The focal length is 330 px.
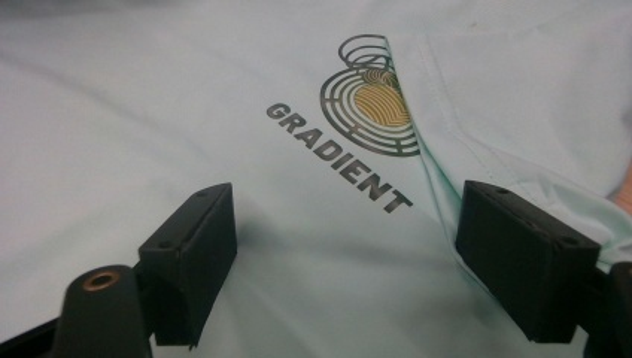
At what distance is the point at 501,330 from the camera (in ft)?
0.260

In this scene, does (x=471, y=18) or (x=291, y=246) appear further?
(x=471, y=18)

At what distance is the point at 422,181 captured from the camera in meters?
0.106

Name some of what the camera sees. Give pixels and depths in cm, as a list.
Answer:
- printed logo [373,105]: 13.5 cm

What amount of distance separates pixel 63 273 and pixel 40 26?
5.79 inches

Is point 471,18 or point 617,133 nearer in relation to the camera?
point 617,133

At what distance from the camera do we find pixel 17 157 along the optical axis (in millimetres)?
123

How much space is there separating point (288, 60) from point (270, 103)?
2.7 cm

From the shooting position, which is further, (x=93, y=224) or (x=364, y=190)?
(x=364, y=190)

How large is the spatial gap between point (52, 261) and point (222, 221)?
51 millimetres

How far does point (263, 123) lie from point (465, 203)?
81mm

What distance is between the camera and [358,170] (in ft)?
0.389

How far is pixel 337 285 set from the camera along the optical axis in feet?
0.287

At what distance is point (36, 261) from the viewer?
88mm

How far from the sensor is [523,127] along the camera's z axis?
11.5 cm

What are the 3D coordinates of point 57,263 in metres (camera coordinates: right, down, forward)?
(-0.070, 0.023, 0.088)

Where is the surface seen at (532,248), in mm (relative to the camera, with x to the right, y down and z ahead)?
(45, 14, 66)

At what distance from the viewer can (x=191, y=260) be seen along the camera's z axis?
2.52 inches
